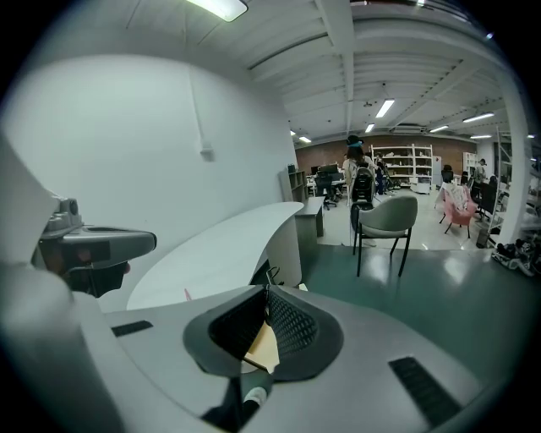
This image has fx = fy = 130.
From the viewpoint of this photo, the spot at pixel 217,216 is 94 centimeters away.
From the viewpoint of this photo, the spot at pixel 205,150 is 79 centimeters away.
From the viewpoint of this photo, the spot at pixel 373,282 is 89 centimeters away.
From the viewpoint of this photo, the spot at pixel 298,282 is 112 centimeters away.
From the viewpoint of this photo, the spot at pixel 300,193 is 205 centimeters away.
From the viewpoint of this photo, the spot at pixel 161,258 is 60 centimeters away.
